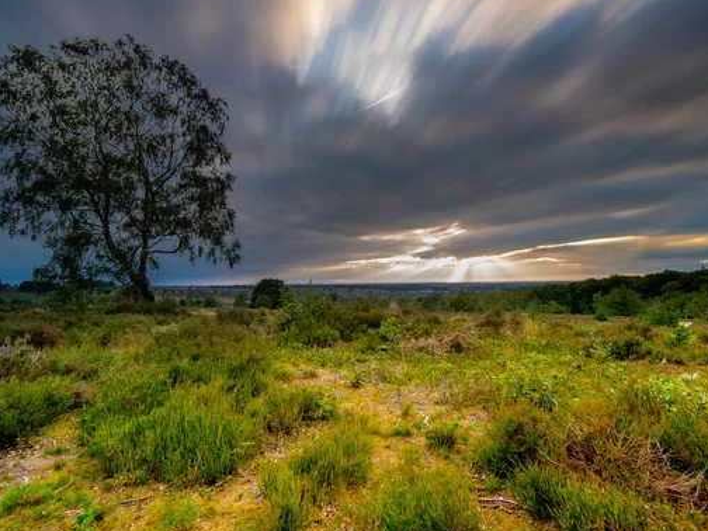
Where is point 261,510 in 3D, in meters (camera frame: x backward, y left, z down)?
(-2.56, 0.76, 2.10)

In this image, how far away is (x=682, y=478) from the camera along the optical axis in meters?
2.31

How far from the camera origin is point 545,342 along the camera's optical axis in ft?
28.2

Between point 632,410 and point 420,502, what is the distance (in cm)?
304

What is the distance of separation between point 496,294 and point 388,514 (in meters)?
48.3

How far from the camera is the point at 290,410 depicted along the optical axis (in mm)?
4334

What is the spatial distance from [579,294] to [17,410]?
6383 centimetres

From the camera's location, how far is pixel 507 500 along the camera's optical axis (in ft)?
8.42

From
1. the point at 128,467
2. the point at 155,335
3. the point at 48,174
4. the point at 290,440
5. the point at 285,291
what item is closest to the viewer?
the point at 128,467

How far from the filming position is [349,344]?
30.9ft

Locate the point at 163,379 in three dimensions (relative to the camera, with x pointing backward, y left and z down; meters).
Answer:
(-5.20, 3.15, 1.94)

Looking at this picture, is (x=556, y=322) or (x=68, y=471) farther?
(x=556, y=322)

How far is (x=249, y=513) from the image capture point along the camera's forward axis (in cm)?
266

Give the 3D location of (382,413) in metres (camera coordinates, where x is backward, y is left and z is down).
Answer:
(-4.69, -0.49, 2.39)

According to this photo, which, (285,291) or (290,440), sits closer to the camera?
(290,440)

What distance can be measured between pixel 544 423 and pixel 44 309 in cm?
2116

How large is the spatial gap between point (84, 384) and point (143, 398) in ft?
6.07

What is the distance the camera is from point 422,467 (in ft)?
10.3

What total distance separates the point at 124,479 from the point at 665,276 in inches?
2697

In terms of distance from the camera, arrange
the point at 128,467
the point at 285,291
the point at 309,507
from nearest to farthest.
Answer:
1. the point at 309,507
2. the point at 128,467
3. the point at 285,291

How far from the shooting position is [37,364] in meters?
5.81

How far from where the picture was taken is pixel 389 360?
7.94 m

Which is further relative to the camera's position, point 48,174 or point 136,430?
point 48,174
